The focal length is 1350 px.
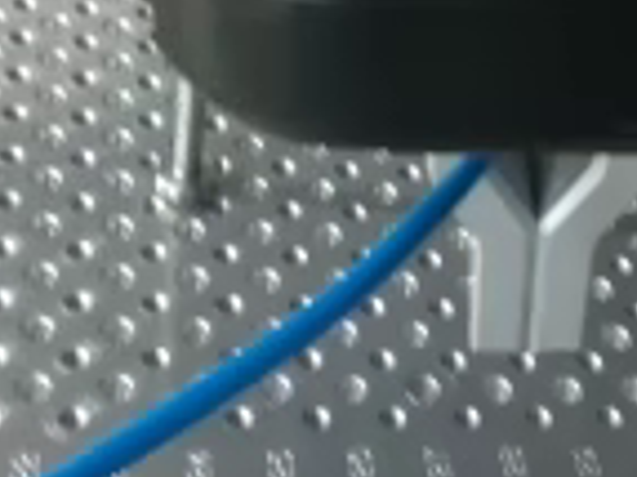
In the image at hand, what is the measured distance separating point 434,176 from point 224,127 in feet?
0.223

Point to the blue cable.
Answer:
[140,425]

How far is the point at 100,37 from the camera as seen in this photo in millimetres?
457

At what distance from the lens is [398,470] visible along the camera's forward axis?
33.7cm

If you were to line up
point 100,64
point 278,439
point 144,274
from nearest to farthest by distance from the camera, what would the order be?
point 278,439 → point 144,274 → point 100,64

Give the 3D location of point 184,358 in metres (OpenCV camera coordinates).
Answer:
(-0.035, 0.031, 0.356)

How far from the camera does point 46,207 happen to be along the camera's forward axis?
15.43 inches

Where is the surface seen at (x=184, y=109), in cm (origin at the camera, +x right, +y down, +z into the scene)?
(-3.7, -3.6, 38.6)

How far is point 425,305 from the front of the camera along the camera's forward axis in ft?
1.253

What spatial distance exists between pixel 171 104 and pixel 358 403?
132 millimetres

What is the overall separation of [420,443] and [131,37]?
18.8 centimetres

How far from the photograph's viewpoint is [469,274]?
39.5cm

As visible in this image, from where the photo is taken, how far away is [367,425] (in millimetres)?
346

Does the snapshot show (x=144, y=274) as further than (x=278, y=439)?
Yes

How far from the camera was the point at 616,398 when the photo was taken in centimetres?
36.4

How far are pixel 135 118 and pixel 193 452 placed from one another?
0.133 metres

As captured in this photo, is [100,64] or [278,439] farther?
[100,64]

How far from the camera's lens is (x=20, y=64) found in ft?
1.444
